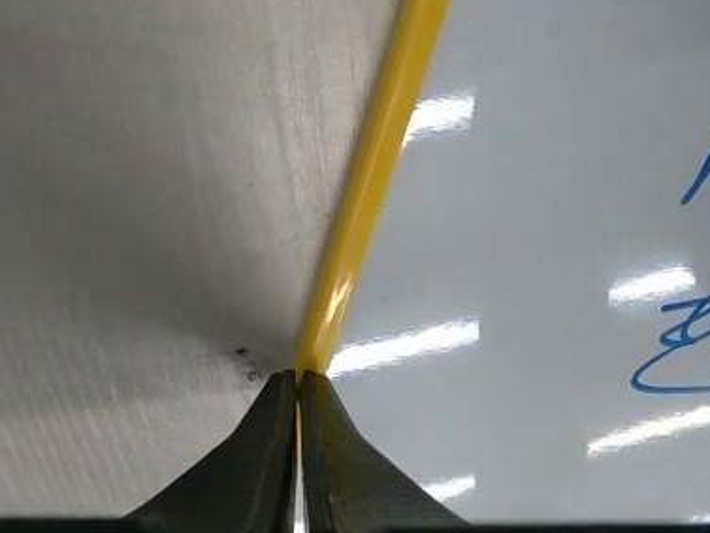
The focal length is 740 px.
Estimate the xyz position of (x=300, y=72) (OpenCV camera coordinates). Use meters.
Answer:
(-0.009, -0.031, 0.122)

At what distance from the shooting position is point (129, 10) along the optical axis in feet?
0.359

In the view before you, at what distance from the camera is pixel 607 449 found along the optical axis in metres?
0.197

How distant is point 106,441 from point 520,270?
9.3 centimetres

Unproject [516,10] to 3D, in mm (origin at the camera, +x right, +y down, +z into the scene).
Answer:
(27, -43, 127)

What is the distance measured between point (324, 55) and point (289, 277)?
42 mm

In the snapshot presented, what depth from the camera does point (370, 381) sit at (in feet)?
0.527

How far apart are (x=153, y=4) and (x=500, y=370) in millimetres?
107

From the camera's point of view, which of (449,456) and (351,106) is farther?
(449,456)

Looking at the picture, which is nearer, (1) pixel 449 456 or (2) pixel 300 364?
(2) pixel 300 364

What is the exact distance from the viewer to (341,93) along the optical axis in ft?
0.412

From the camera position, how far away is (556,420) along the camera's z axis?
185mm

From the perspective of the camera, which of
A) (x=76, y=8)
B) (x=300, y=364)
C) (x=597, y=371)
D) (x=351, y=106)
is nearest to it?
(x=76, y=8)

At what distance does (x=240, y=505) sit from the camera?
7.9 cm

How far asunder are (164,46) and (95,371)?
2.50 inches

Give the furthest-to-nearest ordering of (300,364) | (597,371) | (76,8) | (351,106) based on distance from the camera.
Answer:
(597,371)
(300,364)
(351,106)
(76,8)

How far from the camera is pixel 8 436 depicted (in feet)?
0.462

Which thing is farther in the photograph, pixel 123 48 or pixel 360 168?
pixel 360 168

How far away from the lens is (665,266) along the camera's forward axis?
0.168 metres

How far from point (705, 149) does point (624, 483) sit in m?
0.100

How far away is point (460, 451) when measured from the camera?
0.594 feet

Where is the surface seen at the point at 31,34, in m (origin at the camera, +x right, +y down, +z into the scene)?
(-0.048, -0.034, 0.107)

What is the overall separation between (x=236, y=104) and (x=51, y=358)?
5.9 cm
